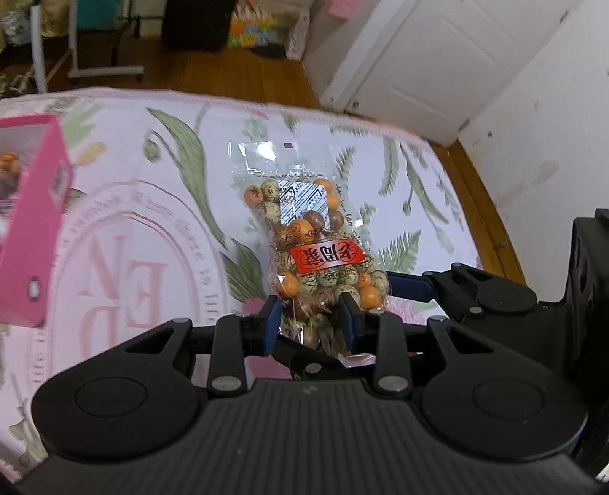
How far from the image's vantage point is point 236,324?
97 mm

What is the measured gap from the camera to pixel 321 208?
0.609ft

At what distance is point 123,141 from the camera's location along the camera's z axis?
0.33m

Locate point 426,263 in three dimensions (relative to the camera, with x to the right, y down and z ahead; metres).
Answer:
(0.190, 0.045, 0.432)

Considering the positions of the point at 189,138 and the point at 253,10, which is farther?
the point at 253,10

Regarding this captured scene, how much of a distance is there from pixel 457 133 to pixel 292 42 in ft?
3.99

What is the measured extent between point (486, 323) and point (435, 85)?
1566 mm

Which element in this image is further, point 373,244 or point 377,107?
point 377,107

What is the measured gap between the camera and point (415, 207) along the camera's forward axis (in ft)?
1.61

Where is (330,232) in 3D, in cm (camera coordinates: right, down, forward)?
(1.4, -0.2, 18.2)

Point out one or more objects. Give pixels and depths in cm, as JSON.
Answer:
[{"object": "bedspread", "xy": [152, 228], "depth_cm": 29.4}, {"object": "bed cover", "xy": [126, 236], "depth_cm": 27.6}]

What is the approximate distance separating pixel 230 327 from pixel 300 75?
1.67 m

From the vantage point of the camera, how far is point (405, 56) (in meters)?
1.12

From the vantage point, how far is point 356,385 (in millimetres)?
61

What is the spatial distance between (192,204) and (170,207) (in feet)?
0.09

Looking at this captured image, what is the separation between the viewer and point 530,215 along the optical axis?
4.116ft

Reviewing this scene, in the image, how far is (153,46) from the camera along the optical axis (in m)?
1.12

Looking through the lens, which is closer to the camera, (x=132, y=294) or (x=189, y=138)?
(x=132, y=294)
